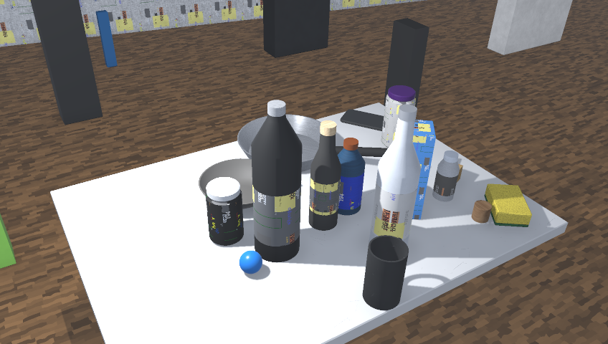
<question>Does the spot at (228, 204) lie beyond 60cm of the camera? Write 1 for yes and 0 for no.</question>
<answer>1</answer>
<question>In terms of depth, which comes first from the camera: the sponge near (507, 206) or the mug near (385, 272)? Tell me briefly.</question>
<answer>Going with the mug.</answer>
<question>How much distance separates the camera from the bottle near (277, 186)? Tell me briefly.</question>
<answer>91.3cm, roughly.</answer>
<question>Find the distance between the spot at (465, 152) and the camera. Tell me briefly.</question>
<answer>256.7cm, roughly.</answer>
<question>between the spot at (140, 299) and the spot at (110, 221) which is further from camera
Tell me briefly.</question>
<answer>The spot at (110, 221), by depth.</answer>
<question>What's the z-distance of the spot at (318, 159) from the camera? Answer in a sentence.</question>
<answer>That's 101.4cm.</answer>
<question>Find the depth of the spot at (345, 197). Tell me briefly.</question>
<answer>Roughly 111.0cm.</answer>
